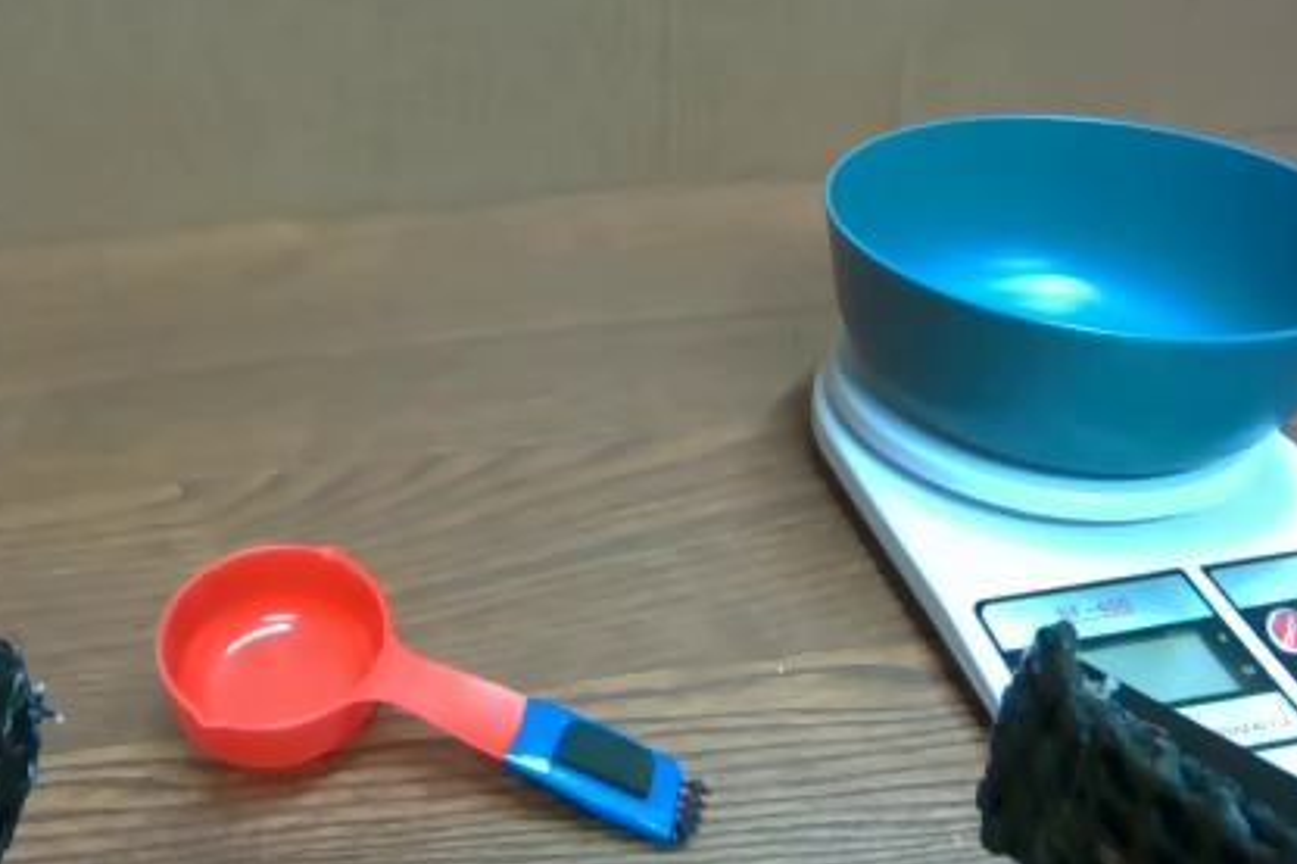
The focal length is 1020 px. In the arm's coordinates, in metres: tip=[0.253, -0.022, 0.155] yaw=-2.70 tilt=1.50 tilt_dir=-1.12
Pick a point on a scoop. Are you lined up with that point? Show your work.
Scoop: pixel (282, 650)
Where the gripper would land if lowered vertically: below the picture
Offset right in the picture ≈ -0.079 m
Offset up in the picture ≈ 0.149 m
Picture right, in the arm's axes = (cos(yaw), sin(yaw)) = (cos(-2.70), sin(-2.70)) = (-0.904, -0.427)
Picture up, in the arm's axes = (-sin(yaw), cos(yaw)) = (0.427, -0.904)
Move = offset right · picture right + offset up · picture up = -0.079 · (-0.904, -0.427) + 0.149 · (0.427, -0.904) = (0.135, -0.101) m
New position = tip + move = (0.253, -0.022) + (0.135, -0.101) = (0.388, -0.123) m
Length of the move = √(0.135² + (-0.101)²) = 0.169 m
Lined up (within 0.02 m)? 0.169 ≥ 0.02, so no
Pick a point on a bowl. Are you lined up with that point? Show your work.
Bowl: pixel (1120, 285)
Where the gripper would land if lowered vertically: below the picture
Offset right in the picture ≈ 0.224 m
Offset up in the picture ≈ 0.284 m
Picture right, in the arm's axes = (cos(yaw), sin(yaw)) = (cos(-2.70), sin(-2.70)) = (-0.904, -0.427)
Picture up, in the arm's axes = (-sin(yaw), cos(yaw)) = (0.427, -0.904)
Move = offset right · picture right + offset up · picture up = 0.224 · (-0.904, -0.427) + 0.284 · (0.427, -0.904) = (-0.081, -0.352) m
New position = tip + move = (0.253, -0.022) + (-0.081, -0.352) = (0.172, -0.374) m
Length of the move = √((-0.081)² + (-0.352)²) = 0.361 m
Lined up (within 0.02 m)? 0.361 ≥ 0.02, so no
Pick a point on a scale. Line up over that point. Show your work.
Scale: pixel (1264, 603)
Where the gripper would land if lowered vertically: below the picture
Offset right in the picture ≈ 0.207 m
Offset up in the picture ≈ 0.148 m
Picture right, in the arm's axes = (cos(yaw), sin(yaw)) = (cos(-2.70), sin(-2.70)) = (-0.904, -0.427)
Picture up, in the arm's axes = (-sin(yaw), cos(yaw)) = (0.427, -0.904)
Move = offset right · picture right + offset up · picture up = 0.207 · (-0.904, -0.427) + 0.148 · (0.427, -0.904) = (-0.124, -0.222) m
New position = tip + move = (0.253, -0.022) + (-0.124, -0.222) = (0.129, -0.244) m
Length of the move = √((-0.124)² + (-0.222)²) = 0.254 m
Lined up before moving (within 0.02 m)? 0.254 ≥ 0.02, so no
